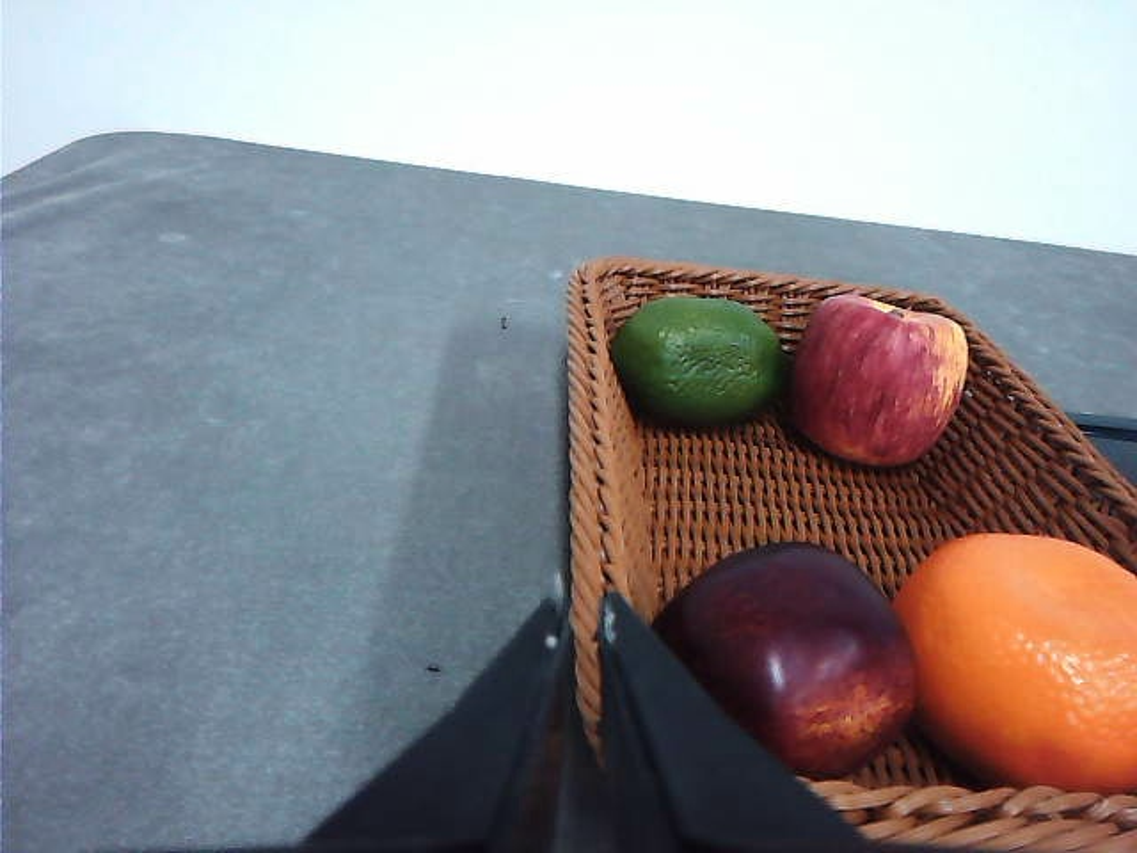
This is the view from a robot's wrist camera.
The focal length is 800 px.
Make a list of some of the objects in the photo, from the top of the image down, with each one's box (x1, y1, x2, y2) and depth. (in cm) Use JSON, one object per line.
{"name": "brown wicker basket", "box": [568, 258, 1137, 851], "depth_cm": 32.0}
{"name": "red apple", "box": [791, 295, 968, 466], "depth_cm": 33.0}
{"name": "green avocado", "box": [611, 297, 787, 426], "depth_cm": 34.5}
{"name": "orange fruit", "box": [894, 533, 1137, 793], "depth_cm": 20.6}
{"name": "red apple", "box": [654, 544, 915, 777], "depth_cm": 19.4}

